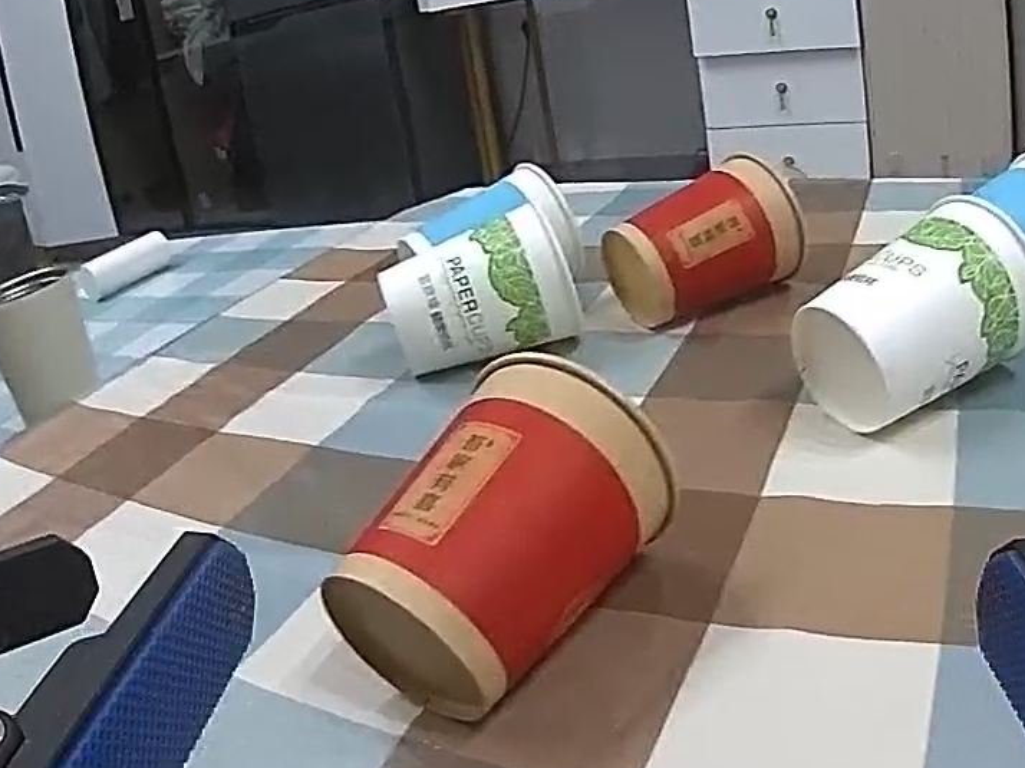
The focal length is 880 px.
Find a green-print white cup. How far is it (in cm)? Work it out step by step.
Location: (490, 293)
Opposite edges: (399, 340), (565, 262)
Apparent size = √((565 − 399)² + (340 − 262)²) = 183 px
True size ≈ 8.5 cm
Distance from the camera = focal length × true size / apparent size = 880 × 8.5 / 183 = 40.9 cm
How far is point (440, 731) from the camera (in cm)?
21.3
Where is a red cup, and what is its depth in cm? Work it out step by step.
Location: (546, 488)
Opposite edges: (414, 469), (590, 605)
Apparent size = √((590 − 414)² + (605 − 469)²) = 222 px
True size ≈ 6.0 cm
Distance from the camera = focal length × true size / apparent size = 880 × 6.0 / 222 = 23.8 cm
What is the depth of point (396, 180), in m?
2.113
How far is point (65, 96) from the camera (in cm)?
251.3
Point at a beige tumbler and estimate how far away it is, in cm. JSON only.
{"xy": [36, 326], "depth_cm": 54.5}
